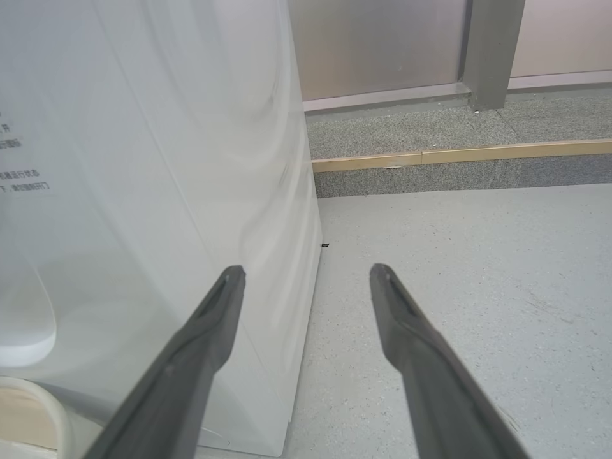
Is the floor at (538,287) more than 28 in from where the picture was taken? -> Nope.
Is pixel (285,287) more than 28 in from where the picture was taken? -> Nope.
Is pixel (256,222) more than 7 in from where the picture was taken? -> Yep.
Is pixel (449,219) more than 20 in from where the picture was taken? -> Yep.
